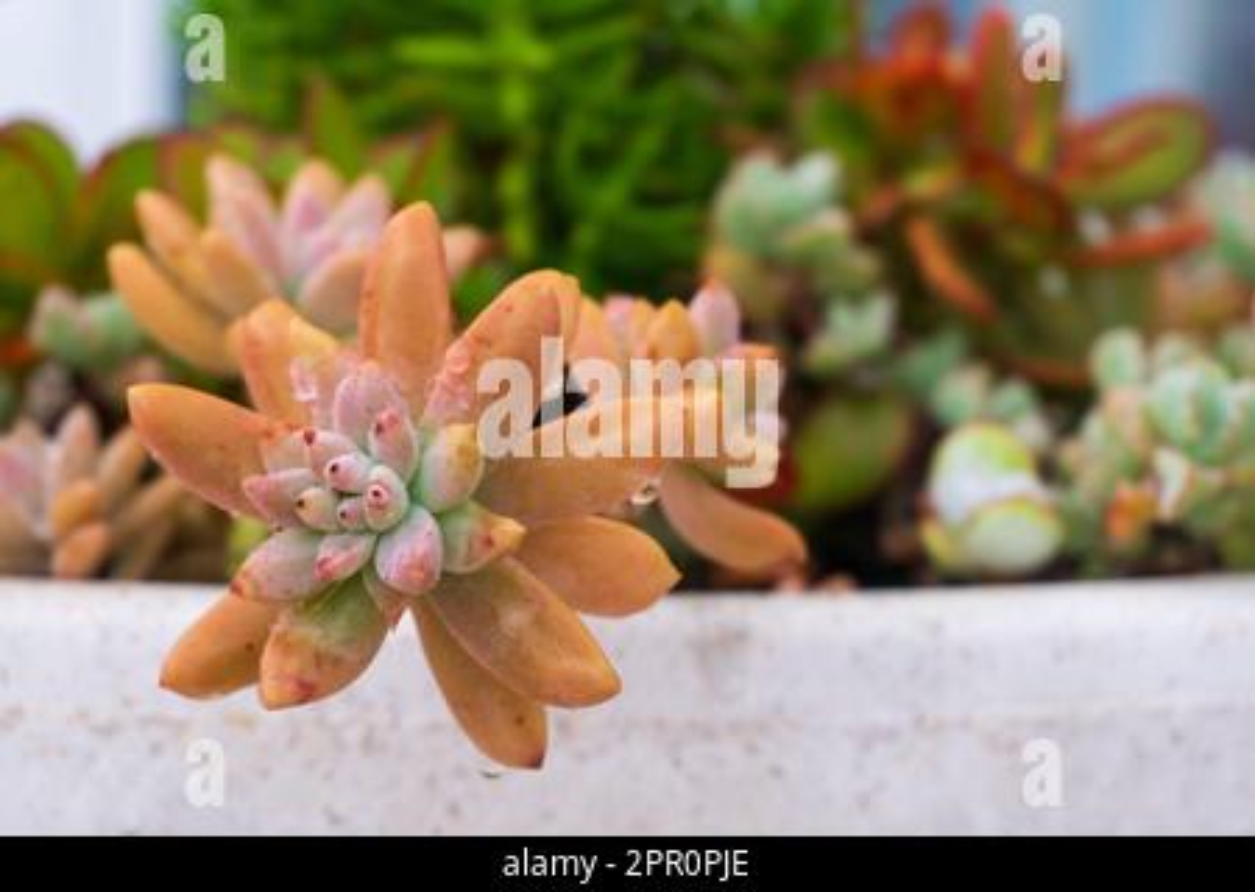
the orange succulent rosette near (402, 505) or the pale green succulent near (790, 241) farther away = The pale green succulent
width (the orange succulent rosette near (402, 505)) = 3 inches
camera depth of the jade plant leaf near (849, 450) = 24 inches
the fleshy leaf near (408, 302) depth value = 18 inches
